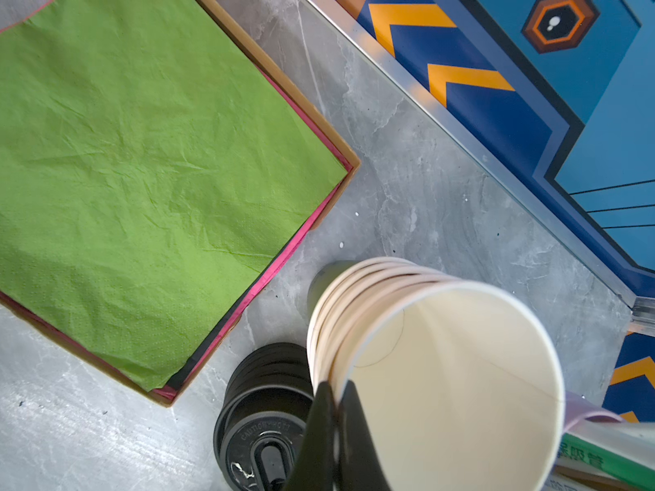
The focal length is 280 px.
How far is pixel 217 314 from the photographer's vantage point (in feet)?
0.661

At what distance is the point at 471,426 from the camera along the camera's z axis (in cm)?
12.3

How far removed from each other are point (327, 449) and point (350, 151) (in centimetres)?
18.4

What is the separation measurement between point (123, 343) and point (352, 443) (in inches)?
6.91

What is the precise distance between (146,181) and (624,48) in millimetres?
352

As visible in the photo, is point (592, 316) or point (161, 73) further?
point (592, 316)

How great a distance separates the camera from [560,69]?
22.6 cm

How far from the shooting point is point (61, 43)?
172mm

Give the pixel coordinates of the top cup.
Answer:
(454,383)

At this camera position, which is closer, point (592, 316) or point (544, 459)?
point (544, 459)

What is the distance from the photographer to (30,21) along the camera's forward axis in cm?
16.8

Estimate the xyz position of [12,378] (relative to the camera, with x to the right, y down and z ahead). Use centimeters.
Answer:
(-22.3, 8.8, 20.7)

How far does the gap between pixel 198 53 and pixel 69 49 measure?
7.4cm

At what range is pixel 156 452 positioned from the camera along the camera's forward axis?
23.1 centimetres

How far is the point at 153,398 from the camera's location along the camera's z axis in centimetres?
17.9

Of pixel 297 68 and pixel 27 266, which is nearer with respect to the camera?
pixel 27 266

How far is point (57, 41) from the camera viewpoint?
17.2cm

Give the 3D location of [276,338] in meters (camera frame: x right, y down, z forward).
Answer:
(-0.045, 0.079, 0.254)
